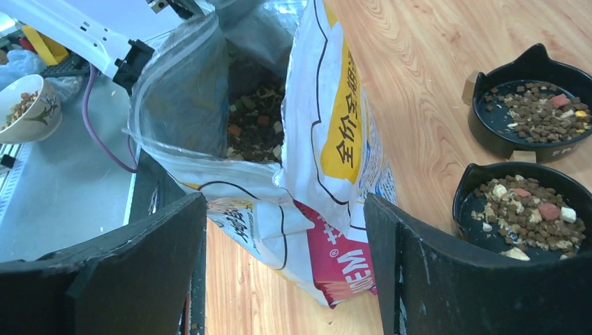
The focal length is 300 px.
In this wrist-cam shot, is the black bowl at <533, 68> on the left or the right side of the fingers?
right
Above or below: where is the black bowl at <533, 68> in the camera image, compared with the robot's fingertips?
above
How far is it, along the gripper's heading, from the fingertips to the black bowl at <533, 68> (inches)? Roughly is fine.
approx. 10 in
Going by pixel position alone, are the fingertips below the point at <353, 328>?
no
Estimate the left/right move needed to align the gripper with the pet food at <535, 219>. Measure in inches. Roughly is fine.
right by 10 in
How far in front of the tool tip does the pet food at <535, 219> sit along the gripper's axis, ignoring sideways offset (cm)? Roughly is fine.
approx. 7 cm
